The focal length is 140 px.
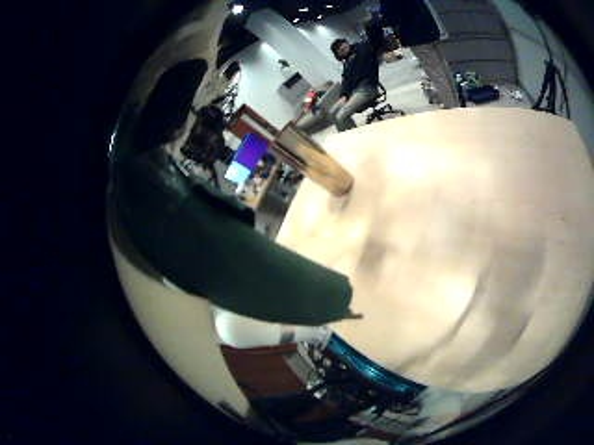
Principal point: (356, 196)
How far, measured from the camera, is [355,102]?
136.5 cm

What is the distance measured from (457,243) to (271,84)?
504.9 cm

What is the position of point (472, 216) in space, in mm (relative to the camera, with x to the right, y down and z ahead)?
(208, 36, 205)

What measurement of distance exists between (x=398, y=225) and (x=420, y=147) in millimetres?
218

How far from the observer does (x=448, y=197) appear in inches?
9.79

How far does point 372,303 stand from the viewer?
238 millimetres

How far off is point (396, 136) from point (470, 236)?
354 mm

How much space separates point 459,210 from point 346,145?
1.592 feet

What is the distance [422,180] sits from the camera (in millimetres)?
301

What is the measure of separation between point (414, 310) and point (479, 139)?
389 mm

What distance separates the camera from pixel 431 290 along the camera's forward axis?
7.61 inches

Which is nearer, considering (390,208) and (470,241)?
(470,241)

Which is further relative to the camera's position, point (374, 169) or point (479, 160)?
point (374, 169)

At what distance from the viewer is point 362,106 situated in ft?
4.795

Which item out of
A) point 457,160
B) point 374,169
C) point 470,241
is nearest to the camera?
point 470,241

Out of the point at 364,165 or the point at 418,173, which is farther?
the point at 364,165

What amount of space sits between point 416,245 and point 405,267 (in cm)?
4.8

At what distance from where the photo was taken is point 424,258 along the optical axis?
228 mm

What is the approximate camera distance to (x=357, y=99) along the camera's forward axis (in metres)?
1.341

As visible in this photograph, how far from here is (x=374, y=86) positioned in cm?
130.0

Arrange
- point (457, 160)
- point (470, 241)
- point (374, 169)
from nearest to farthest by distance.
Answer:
point (470, 241) < point (457, 160) < point (374, 169)

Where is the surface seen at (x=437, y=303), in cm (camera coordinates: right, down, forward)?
(13.5, 18.0, 17.6)

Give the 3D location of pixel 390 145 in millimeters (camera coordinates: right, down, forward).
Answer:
(106, -158, 417)
